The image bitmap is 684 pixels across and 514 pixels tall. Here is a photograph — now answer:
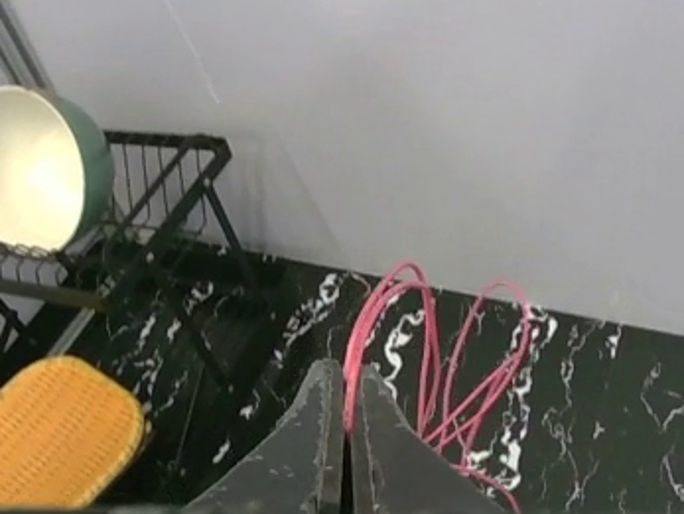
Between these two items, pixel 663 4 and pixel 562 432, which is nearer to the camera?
pixel 663 4

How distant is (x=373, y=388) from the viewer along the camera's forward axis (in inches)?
5.14

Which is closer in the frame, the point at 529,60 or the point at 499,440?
the point at 529,60

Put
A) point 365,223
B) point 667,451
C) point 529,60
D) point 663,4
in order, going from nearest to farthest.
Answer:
point 663,4 → point 529,60 → point 667,451 → point 365,223

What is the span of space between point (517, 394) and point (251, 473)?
2.289 feet

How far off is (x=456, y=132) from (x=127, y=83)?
0.354m

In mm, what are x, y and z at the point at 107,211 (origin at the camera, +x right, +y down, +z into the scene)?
(-224, -43, 742)

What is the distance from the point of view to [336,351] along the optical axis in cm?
83.1

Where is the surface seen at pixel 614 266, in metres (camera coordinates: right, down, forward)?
(0.261, 0.010, 0.737)

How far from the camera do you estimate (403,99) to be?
0.683m

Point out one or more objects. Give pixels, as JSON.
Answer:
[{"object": "red cable", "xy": [456, 365]}]

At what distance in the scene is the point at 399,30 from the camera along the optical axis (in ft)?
2.069

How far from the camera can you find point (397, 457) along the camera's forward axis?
0.097 metres

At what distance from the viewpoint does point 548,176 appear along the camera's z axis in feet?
2.246

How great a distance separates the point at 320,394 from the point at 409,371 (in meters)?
0.682

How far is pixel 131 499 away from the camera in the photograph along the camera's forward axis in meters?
0.753

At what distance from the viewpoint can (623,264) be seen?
28.73 inches

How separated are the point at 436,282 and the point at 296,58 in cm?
30.3
